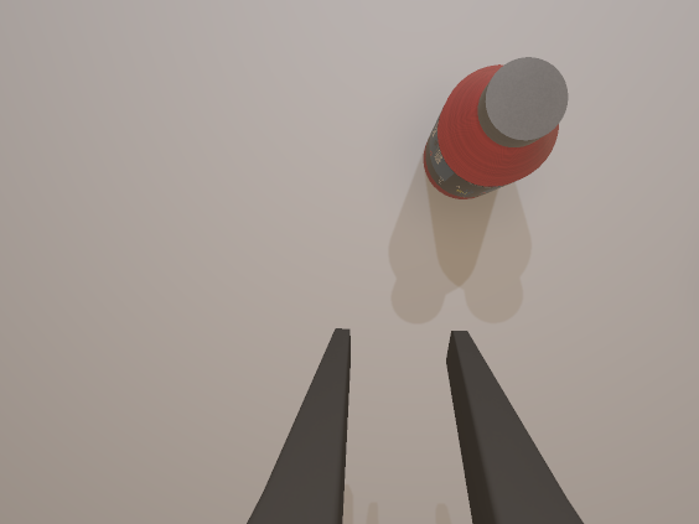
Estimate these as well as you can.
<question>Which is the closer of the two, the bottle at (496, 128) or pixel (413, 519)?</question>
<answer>The bottle at (496, 128)</answer>
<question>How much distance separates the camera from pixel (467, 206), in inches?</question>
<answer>11 inches</answer>
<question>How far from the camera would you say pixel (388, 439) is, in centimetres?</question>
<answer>29 centimetres</answer>
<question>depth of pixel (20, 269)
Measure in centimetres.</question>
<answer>30 centimetres</answer>
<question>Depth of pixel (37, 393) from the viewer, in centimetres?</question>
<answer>31 centimetres</answer>
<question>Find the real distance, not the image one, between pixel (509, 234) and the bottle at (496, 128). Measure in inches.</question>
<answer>5 inches</answer>
